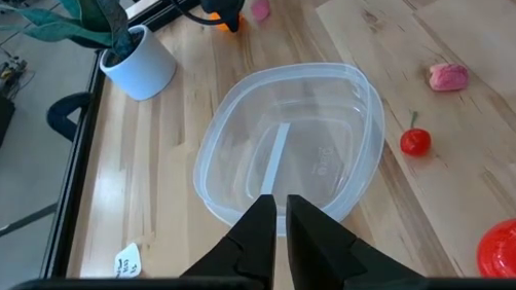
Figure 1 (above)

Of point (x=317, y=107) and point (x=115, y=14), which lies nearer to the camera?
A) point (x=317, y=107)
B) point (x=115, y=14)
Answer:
A)
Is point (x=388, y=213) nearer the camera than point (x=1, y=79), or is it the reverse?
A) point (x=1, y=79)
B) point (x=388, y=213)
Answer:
B)
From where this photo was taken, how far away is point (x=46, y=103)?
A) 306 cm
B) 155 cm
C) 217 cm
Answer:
A)
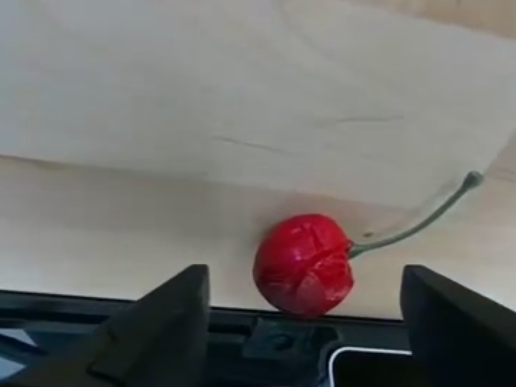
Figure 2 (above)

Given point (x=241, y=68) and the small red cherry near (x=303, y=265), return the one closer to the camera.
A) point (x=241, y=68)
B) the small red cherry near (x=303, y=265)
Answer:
A)
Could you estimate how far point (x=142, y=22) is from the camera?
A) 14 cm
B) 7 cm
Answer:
B)
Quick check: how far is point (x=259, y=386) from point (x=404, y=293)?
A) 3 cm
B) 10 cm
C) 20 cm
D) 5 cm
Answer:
D)
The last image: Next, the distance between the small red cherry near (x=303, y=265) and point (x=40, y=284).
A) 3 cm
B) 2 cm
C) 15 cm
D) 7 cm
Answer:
D)
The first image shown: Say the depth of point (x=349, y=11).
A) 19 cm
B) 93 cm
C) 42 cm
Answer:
C)
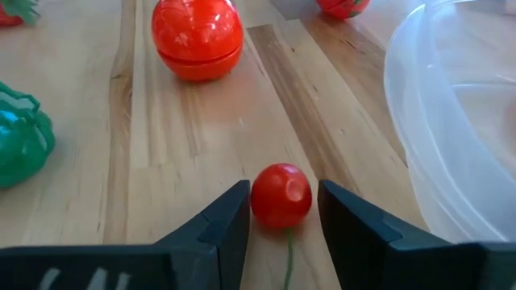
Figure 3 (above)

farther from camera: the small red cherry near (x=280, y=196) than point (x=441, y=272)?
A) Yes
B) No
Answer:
A)
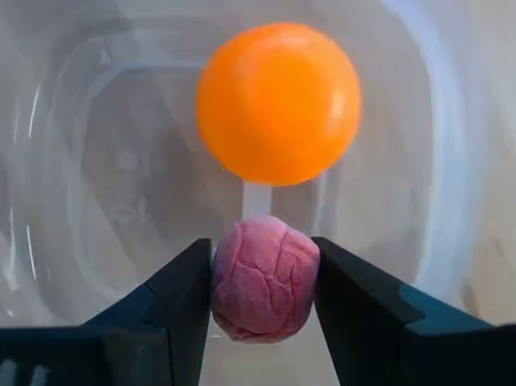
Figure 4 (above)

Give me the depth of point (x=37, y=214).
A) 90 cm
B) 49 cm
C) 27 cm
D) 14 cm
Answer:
D)
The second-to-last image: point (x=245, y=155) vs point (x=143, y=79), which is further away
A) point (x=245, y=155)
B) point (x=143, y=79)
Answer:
B)
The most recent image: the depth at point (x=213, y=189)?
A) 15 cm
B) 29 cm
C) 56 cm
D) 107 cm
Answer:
A)
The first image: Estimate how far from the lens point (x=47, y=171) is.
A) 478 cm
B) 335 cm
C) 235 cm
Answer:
C)
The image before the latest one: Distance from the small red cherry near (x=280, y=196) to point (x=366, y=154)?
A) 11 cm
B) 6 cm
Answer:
B)
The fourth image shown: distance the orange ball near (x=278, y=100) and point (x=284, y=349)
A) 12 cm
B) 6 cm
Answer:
A)
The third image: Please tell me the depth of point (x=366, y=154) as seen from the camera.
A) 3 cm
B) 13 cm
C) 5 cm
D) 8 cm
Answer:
B)
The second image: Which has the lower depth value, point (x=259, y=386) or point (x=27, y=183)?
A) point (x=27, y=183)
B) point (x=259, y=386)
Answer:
A)
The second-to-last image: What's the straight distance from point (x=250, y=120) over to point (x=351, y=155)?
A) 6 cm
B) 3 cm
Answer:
A)
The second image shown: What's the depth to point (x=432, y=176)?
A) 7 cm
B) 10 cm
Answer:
B)
